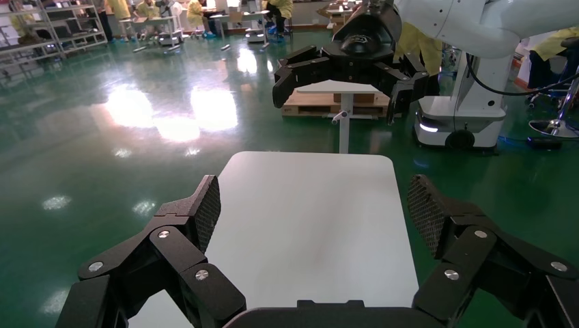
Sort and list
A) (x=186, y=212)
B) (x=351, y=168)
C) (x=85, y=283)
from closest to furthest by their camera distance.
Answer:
(x=85, y=283), (x=186, y=212), (x=351, y=168)

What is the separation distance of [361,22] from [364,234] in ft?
1.556

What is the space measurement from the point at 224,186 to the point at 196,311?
2.458 ft

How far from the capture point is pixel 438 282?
82 millimetres

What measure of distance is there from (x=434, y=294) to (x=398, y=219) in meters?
0.690

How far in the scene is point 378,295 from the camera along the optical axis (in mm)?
561

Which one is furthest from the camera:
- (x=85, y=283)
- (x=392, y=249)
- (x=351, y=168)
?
(x=351, y=168)

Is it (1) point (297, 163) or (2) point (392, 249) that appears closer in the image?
(2) point (392, 249)

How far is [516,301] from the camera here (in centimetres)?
9.8

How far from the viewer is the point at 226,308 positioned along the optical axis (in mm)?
76

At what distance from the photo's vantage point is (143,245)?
4.15 inches

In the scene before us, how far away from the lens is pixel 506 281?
9.8cm

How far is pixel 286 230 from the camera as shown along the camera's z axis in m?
0.693

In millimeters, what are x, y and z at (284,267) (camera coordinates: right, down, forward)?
(-12, 206, 612)

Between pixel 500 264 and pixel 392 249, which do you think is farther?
pixel 392 249

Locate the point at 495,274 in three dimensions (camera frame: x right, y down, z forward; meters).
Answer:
(0.070, 0.036, 0.100)

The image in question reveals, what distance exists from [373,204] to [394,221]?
2.82 inches

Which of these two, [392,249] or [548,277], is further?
[392,249]

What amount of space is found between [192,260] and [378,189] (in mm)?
773

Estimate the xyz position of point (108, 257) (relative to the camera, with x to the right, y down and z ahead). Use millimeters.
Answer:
(-60, 30, 97)

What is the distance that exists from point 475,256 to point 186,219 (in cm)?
10.2

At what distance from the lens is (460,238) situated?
0.101m

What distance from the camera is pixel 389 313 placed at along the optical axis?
0.071 meters
